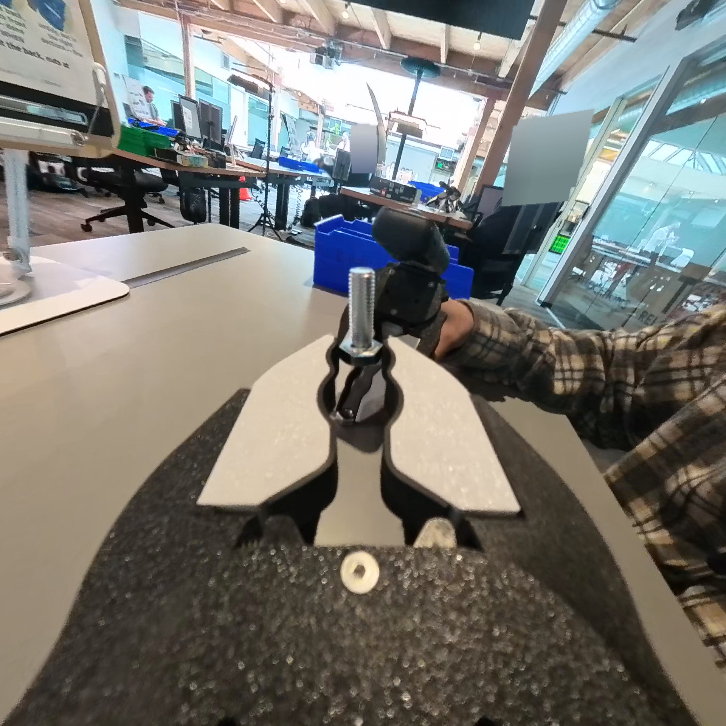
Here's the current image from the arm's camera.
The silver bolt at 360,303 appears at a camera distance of 11.6 centimeters.
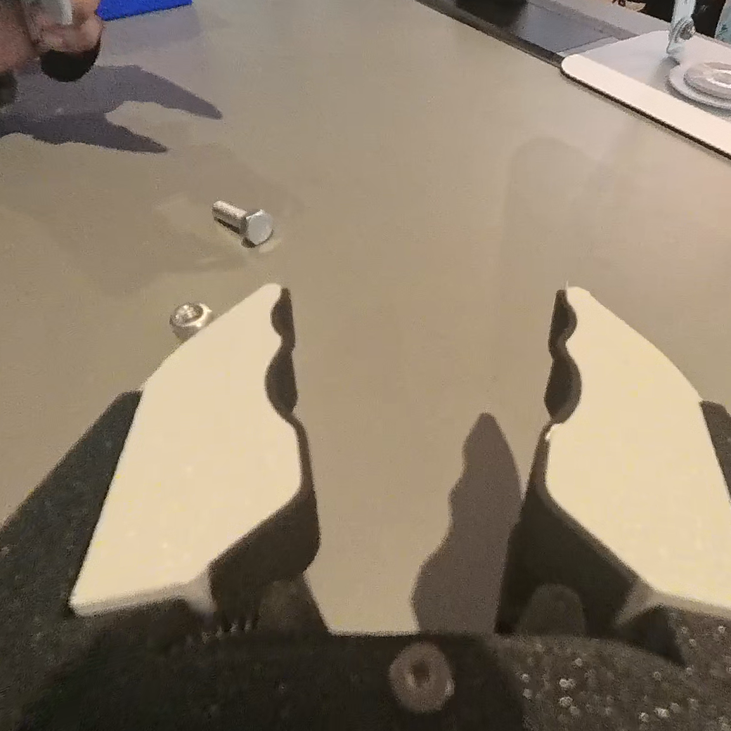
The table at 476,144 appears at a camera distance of 33.1 centimeters.
